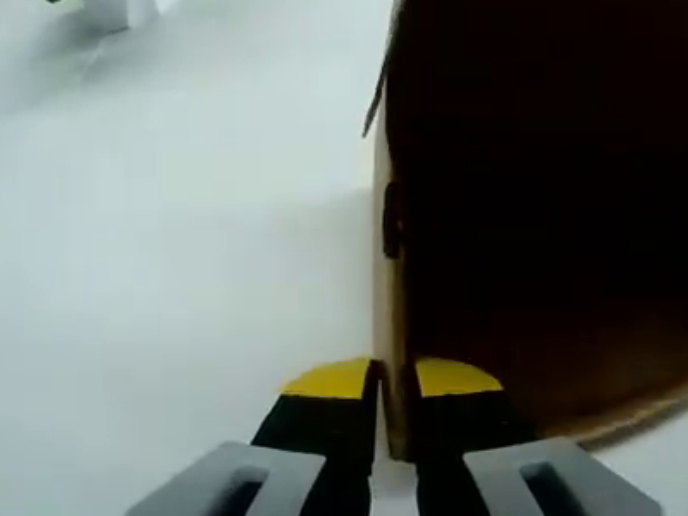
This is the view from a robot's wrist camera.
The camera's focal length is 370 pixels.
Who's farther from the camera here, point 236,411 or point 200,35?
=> point 200,35
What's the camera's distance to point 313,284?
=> 0.20m
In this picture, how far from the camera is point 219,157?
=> 0.24m
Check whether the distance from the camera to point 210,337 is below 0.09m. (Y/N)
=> N
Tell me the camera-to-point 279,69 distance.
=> 0.28m
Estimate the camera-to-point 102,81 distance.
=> 0.28m
